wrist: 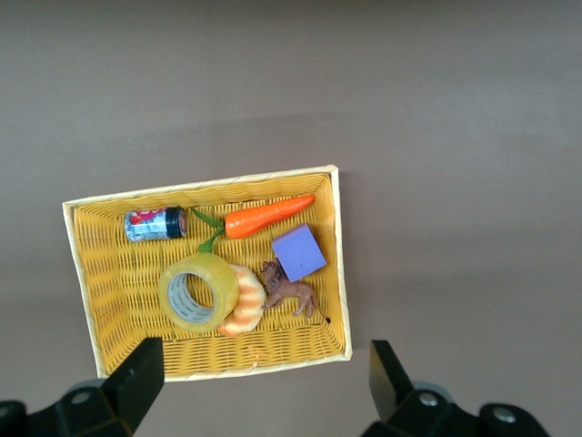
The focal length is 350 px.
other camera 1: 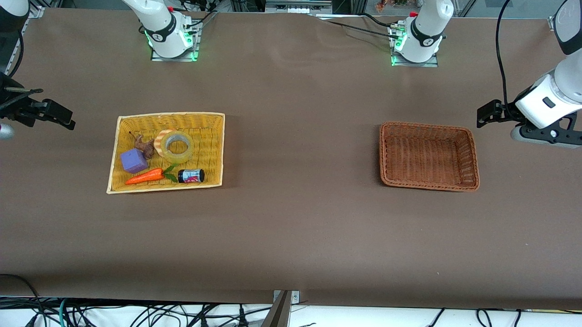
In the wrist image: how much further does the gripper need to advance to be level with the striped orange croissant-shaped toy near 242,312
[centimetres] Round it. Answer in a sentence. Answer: Looking down the gripper's axis, the fingertips are behind the striped orange croissant-shaped toy near 242,312 by 37 cm.
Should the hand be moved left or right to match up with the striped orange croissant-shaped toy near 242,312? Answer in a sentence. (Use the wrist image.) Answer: To line up with the striped orange croissant-shaped toy near 242,312, the gripper must shift left.
